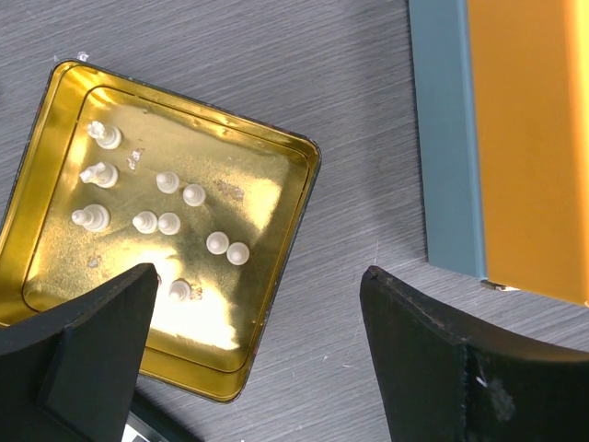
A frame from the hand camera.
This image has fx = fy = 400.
depth to point (113, 189)	10.8 inches
distance camera to point (382, 72)	11.8 inches
range to point (310, 203)	11.6 inches
proximity winner point (95, 89) vs point (29, 174)	point (29, 174)
closer to viewer point (121, 295) vs point (583, 32)	point (121, 295)
Euclidean distance point (583, 32) to point (29, 174)	11.0 inches
